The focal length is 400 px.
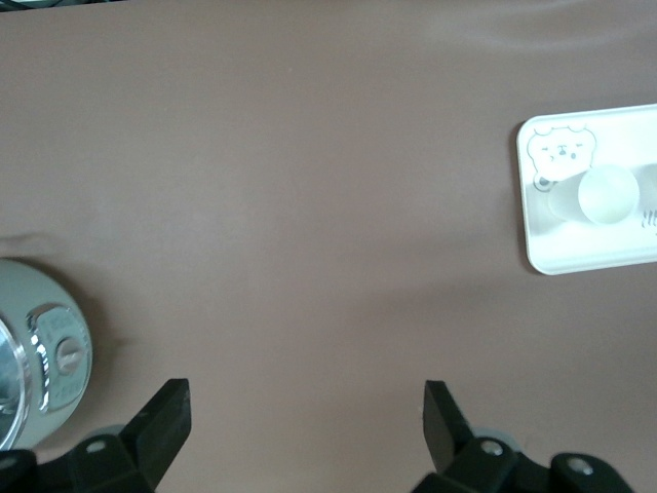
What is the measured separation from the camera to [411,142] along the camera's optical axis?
55.0cm

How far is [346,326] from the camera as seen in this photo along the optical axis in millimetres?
555

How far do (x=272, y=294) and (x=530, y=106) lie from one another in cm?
44.8

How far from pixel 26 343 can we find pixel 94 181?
0.22 metres

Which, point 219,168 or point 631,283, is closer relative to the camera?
point 219,168

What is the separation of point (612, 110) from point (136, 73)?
2.164ft

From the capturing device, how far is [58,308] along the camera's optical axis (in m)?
0.47

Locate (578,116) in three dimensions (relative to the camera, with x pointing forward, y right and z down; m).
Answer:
(0.559, 0.350, -0.190)

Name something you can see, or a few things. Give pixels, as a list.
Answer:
- glass lid (8,375)

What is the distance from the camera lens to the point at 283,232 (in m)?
0.55

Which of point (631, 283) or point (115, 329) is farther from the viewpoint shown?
point (631, 283)

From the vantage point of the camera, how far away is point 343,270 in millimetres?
552

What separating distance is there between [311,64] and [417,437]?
1.778ft

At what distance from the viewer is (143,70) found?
20.70 inches

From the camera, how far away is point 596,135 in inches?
22.16

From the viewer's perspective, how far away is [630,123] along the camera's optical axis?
1.854 ft

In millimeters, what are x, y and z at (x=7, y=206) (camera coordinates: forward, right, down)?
(523, -430, -58)

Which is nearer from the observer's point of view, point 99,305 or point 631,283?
point 99,305
